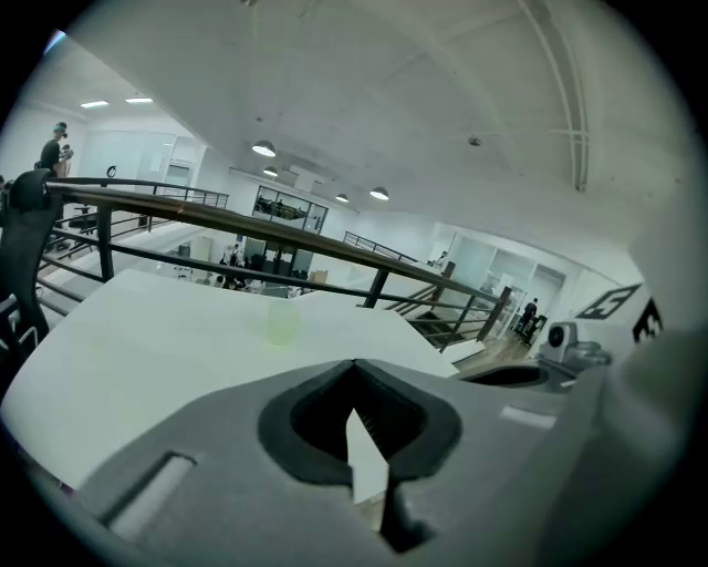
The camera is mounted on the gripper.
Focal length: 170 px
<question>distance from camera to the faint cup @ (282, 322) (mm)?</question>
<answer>386 millimetres</answer>
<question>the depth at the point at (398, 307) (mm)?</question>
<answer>3547 millimetres</answer>
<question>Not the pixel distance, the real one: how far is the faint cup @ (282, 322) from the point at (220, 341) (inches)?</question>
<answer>6.3 inches</answer>
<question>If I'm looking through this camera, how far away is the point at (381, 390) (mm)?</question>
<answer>76 millimetres</answer>
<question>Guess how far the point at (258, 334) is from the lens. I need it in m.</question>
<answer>0.398 metres</answer>
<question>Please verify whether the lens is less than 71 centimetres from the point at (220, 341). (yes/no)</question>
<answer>Yes</answer>
